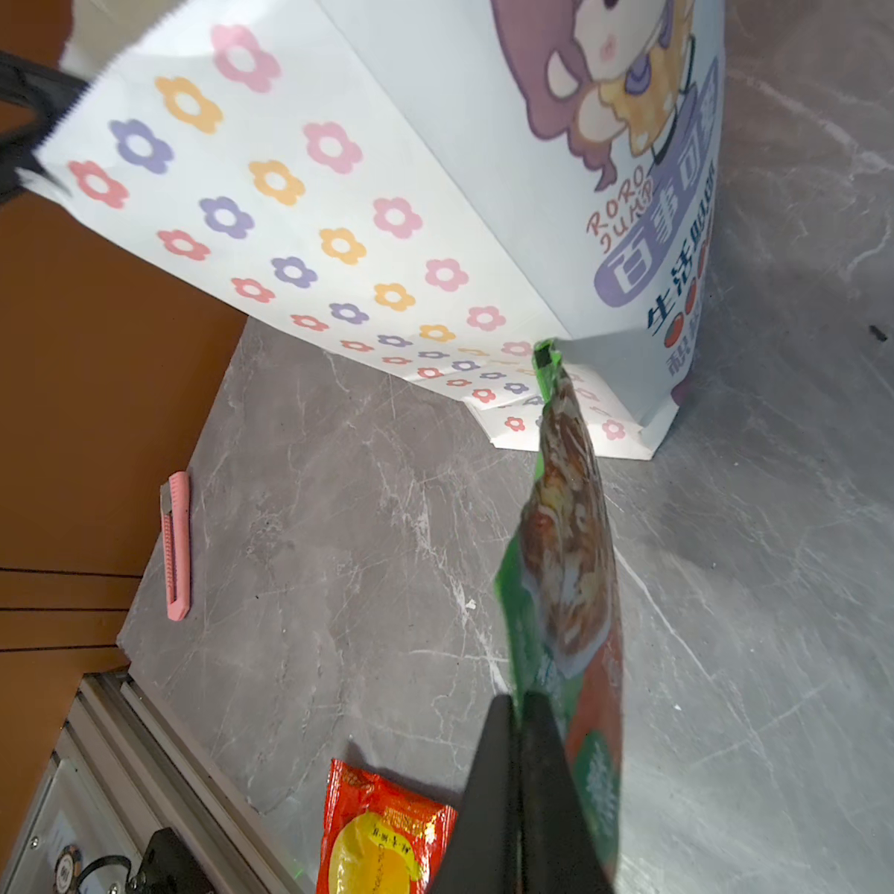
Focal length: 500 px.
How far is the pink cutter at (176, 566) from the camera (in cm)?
48.0
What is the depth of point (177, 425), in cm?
54.9
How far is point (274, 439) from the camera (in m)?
0.481
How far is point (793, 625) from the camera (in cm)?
24.0
